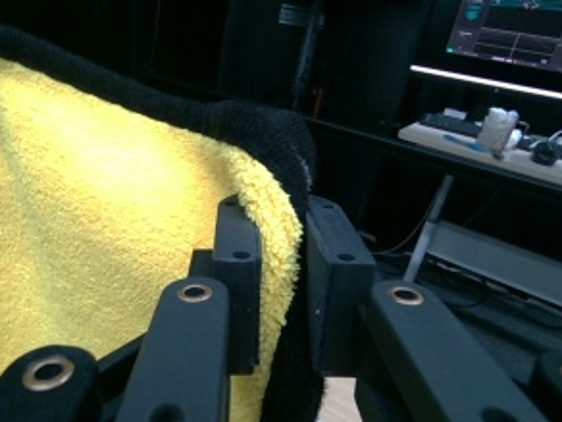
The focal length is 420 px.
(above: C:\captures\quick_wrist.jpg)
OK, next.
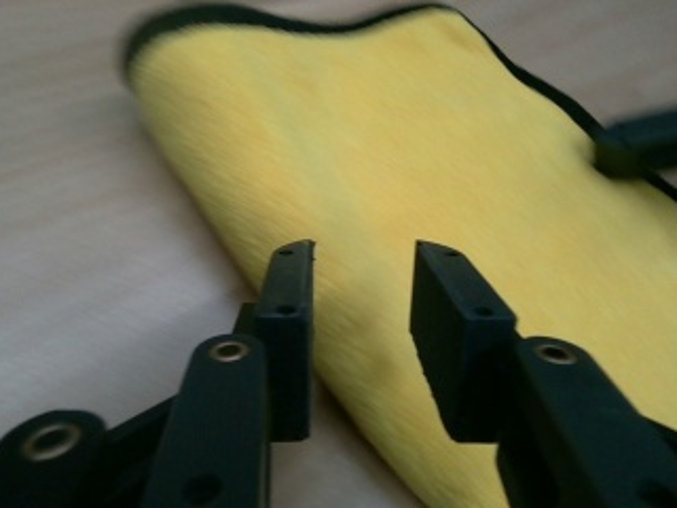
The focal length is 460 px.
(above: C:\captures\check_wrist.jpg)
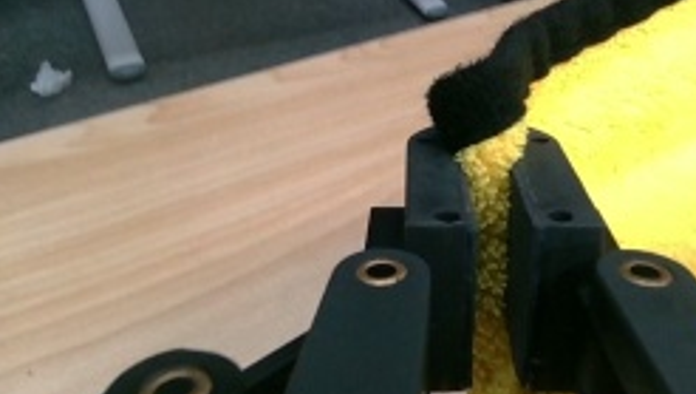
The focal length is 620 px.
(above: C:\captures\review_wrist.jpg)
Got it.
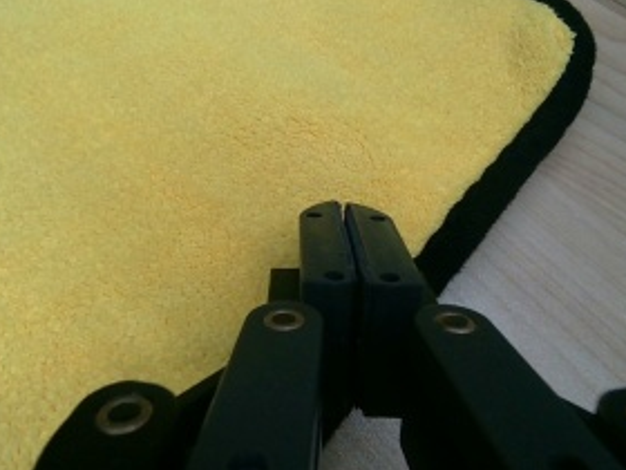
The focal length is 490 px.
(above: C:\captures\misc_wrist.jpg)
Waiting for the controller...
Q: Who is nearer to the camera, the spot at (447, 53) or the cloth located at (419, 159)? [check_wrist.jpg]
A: cloth located at (419, 159)
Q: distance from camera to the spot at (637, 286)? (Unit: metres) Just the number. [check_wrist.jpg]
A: 0.18
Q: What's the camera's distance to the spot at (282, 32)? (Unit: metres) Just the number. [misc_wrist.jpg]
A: 0.14
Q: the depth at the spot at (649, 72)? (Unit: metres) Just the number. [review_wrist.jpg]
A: 0.12
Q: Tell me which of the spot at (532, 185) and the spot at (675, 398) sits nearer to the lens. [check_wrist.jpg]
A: spot at (675, 398)
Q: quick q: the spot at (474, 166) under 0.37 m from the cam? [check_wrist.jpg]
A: Yes
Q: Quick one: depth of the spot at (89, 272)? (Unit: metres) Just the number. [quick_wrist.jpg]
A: 0.14
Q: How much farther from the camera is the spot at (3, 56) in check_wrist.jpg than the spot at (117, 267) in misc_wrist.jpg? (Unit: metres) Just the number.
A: 0.06
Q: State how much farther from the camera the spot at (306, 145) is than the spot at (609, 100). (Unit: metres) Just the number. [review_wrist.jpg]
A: 0.22
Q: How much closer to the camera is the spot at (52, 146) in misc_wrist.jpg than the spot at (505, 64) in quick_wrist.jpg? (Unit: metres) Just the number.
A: 1.29
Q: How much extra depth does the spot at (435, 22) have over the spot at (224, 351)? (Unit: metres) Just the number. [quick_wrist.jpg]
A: 1.37
